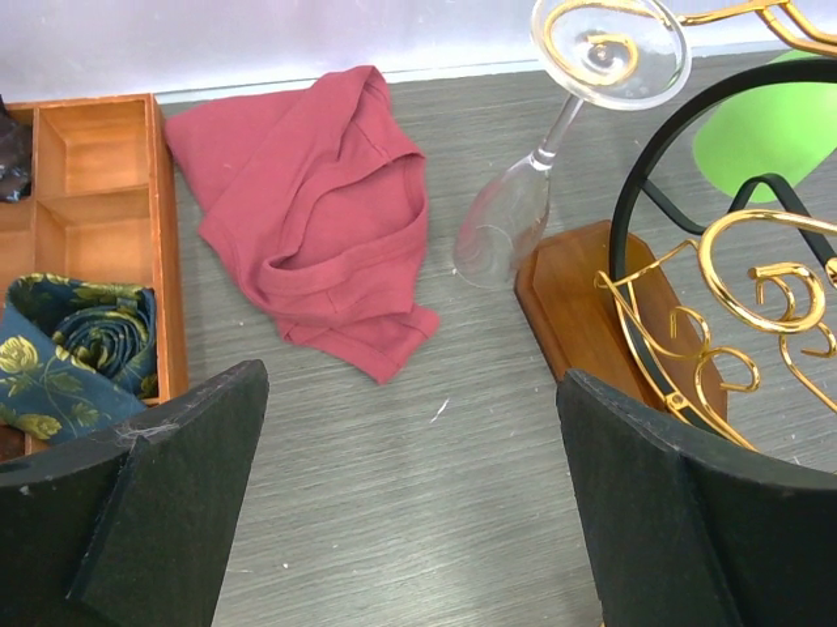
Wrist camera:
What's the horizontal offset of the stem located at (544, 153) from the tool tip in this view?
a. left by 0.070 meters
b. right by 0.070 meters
b

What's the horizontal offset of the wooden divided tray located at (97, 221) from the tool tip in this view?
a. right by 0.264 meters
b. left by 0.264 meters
b

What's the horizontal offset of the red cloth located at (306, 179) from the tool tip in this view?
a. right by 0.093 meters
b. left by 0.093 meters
b

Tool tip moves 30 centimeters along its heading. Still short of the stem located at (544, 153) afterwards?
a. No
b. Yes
a

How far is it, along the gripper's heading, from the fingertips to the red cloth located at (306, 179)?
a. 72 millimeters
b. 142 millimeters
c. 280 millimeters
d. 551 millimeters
c

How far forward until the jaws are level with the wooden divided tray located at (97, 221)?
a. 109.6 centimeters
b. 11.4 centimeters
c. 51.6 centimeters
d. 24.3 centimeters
d

